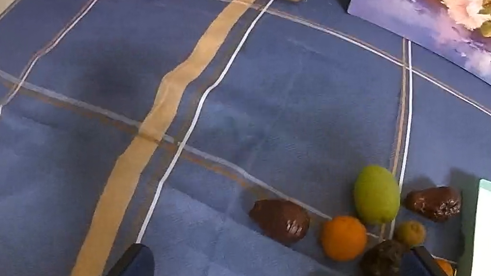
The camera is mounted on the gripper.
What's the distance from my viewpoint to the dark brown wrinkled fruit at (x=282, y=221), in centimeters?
about 20.6 centimeters

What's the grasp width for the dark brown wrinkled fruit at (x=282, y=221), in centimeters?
about 2.9 centimeters

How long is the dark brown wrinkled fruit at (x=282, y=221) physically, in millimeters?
about 43 millimeters

